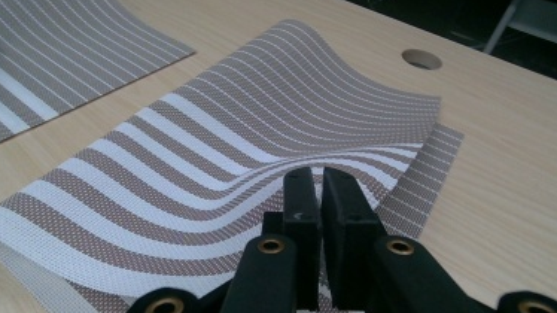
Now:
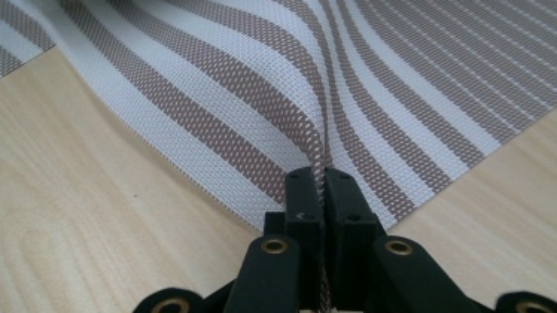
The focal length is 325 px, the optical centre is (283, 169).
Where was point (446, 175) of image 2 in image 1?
hidden
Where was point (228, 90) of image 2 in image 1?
[136, 191]
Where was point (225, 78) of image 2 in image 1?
[134, 183]
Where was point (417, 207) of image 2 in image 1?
hidden
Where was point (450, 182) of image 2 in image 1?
hidden
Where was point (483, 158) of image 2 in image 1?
hidden
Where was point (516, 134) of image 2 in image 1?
hidden
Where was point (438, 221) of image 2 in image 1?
hidden
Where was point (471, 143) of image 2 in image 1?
hidden
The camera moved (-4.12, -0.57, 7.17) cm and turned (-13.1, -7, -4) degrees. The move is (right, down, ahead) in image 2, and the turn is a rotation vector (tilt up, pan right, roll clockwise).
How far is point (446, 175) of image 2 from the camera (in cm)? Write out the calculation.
In image 1: hidden, so can't triangulate
Estimated depth ≈ 14.1 cm
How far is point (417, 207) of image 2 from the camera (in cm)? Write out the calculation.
In image 1: hidden, so can't triangulate
Estimated depth ≈ 13.4 cm
